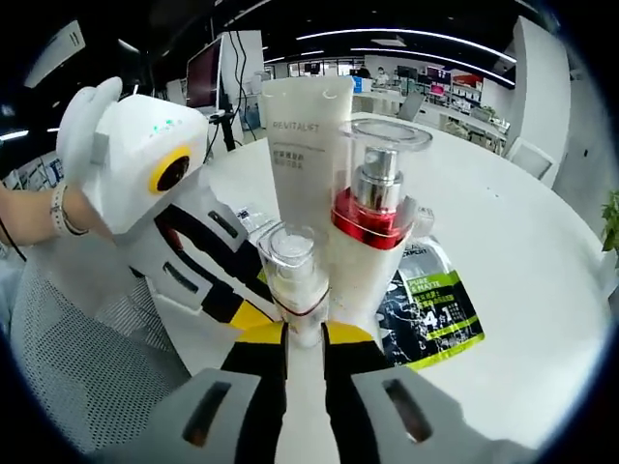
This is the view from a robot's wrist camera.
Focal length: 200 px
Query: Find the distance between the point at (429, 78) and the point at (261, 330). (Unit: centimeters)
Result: It's about 516.3 cm.
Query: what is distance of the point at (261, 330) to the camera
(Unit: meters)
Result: I'd estimate 0.093 m.
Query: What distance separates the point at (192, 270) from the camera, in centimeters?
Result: I'd say 11.2 cm.
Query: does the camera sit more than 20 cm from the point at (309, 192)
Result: no
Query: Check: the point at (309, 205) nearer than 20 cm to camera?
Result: yes
